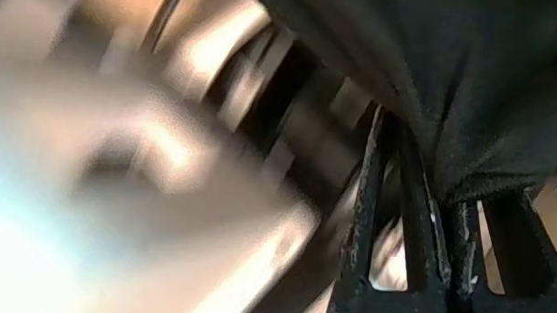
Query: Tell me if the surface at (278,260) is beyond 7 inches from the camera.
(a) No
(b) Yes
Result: b
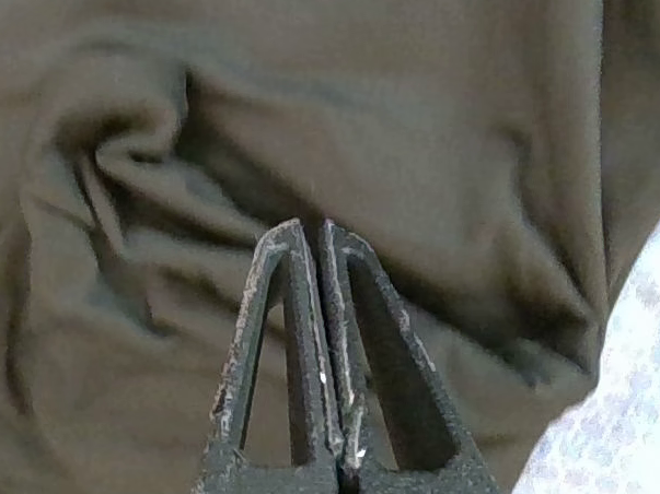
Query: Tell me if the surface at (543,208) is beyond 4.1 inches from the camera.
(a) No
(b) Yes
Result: b
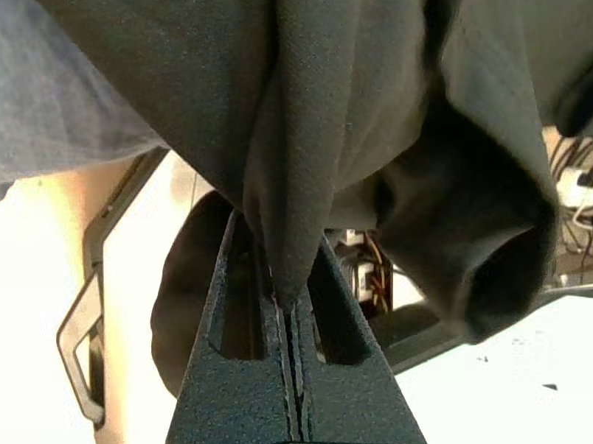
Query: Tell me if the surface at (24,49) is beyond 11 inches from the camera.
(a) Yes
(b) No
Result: b
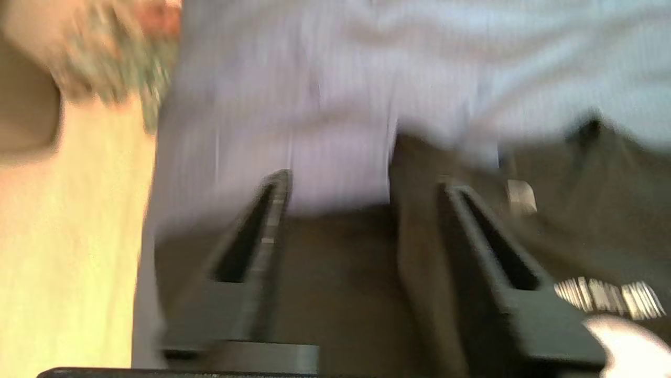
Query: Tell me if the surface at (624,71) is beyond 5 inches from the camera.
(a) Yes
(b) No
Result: a
